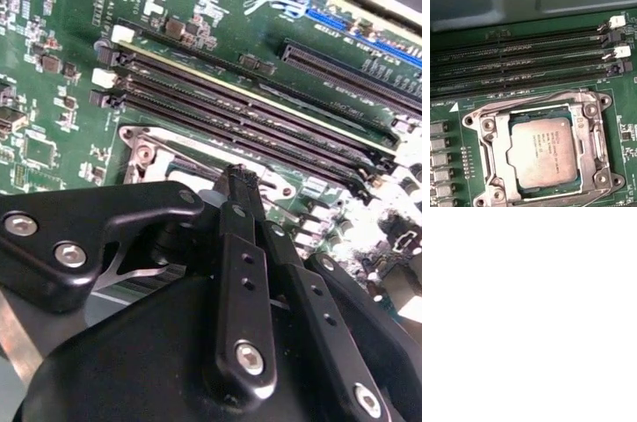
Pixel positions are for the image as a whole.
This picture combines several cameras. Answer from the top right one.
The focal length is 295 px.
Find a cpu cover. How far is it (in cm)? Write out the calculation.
Pixel: (593, 147)
Endpoints: (481, 161), (605, 142)
Size in the image = √((605 - 481)² + (161 - 142)²) = 125 px
Real size ≈ 8.3 cm
Distance from the camera = focal length · real size / size in the image = 295 · 8.3 / 125 = 19.6 cm
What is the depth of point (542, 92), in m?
0.203
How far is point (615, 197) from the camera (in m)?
0.200
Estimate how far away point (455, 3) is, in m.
0.175
